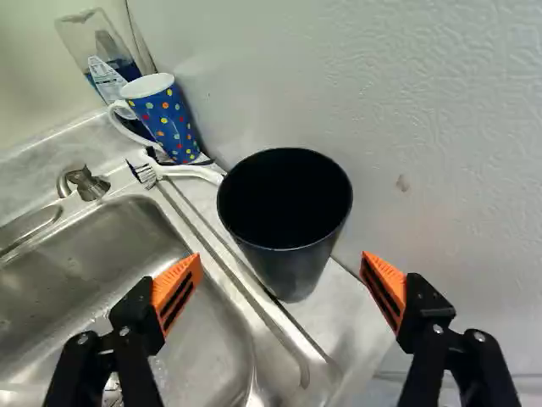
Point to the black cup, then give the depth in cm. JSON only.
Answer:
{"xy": [292, 264], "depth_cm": 12.6}

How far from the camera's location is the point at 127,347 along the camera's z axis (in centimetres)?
9.6

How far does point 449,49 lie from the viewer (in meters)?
0.084

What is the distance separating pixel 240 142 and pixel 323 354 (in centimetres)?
28.8

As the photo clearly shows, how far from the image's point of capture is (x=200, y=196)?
368 millimetres

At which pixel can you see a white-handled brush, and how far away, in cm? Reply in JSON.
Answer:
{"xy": [191, 171], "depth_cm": 38.2}

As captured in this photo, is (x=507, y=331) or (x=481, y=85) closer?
(x=481, y=85)

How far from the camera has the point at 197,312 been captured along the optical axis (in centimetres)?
44.7

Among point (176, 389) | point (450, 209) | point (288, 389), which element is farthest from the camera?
point (176, 389)

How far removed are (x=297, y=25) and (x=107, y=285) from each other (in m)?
0.579

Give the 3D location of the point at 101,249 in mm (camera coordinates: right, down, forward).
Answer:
(-360, 78, 406)

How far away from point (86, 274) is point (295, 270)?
1.630 ft

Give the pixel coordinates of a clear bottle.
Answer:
(107,64)

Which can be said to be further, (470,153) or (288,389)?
(288,389)

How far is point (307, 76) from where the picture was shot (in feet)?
0.485

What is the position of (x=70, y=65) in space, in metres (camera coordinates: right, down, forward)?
(-0.377, -0.264, 0.350)

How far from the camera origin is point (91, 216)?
0.373 meters

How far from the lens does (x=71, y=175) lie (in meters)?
0.342

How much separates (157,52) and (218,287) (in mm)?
401

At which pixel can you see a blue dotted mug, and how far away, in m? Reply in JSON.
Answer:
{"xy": [169, 123], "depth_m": 0.354}

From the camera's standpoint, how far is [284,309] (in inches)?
9.72
